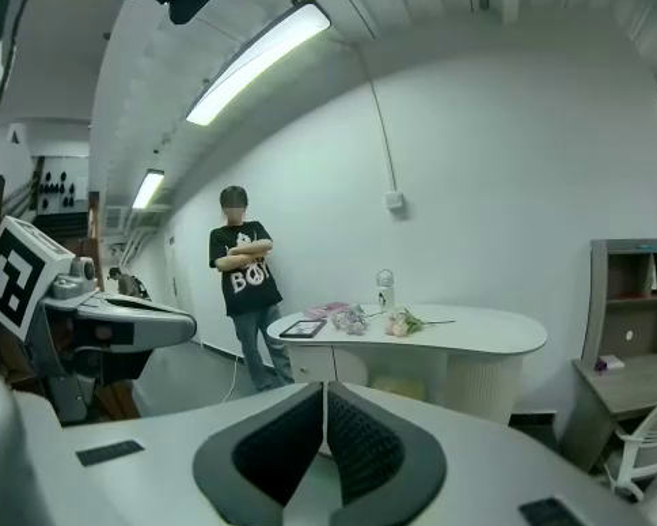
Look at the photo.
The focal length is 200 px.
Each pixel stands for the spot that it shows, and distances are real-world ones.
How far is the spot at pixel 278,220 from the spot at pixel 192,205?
Around 1.87m

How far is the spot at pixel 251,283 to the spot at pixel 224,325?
Around 1.38m

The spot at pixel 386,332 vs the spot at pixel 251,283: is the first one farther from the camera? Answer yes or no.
No

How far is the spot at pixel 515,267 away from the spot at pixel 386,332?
Around 0.71m

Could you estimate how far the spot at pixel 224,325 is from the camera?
Around 2.28m

